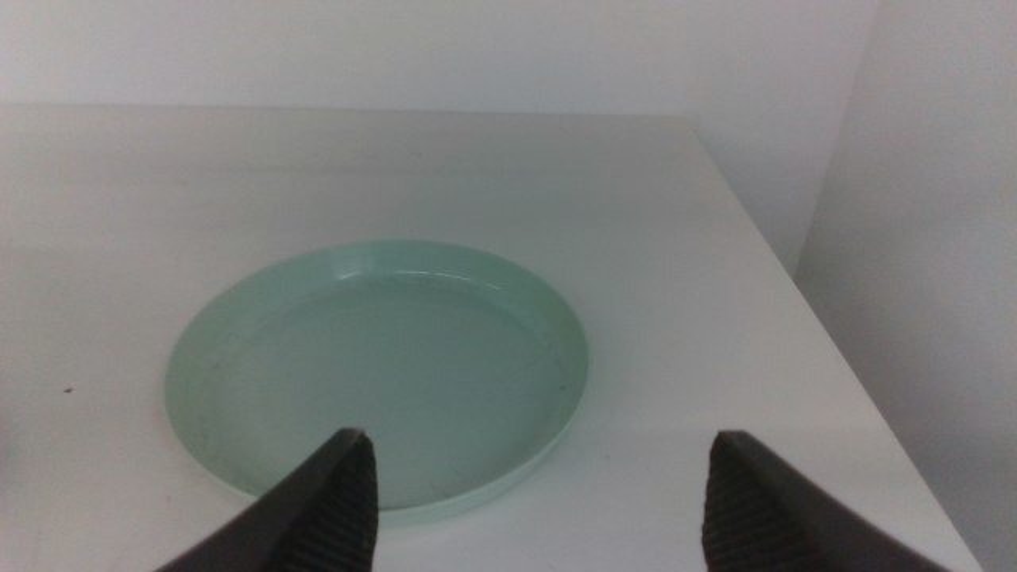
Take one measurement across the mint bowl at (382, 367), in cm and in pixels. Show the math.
True span ≈ 18.8 cm
Edges: (166, 375), (587, 375)
Span in the image = 587 - 166 = 421 px
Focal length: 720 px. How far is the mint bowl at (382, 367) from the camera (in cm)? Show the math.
Depth = focal length · true span / span in the image = 720 · 18.8 / 421 = 32.2 cm
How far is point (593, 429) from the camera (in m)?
0.313
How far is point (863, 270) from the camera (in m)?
0.597
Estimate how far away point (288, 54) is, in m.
0.587
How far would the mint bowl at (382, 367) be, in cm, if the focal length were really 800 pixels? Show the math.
Depth = focal length · true span / span in the image = 800 · 18.8 / 421 = 35.7 cm
